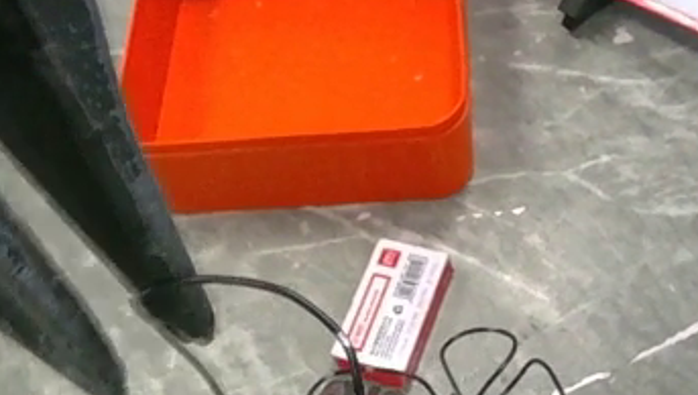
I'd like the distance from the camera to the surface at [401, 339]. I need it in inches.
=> Depth: 16.4 inches.
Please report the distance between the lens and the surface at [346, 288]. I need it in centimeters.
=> Roughly 45.6 centimeters from the viewpoint.
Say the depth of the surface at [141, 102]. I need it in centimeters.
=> Depth: 52.1 centimeters.
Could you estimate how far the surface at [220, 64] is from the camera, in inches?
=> About 22.0 inches.
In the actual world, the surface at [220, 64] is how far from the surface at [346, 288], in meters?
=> Around 0.180 meters, point to point.
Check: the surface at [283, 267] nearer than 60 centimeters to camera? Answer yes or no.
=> Yes.
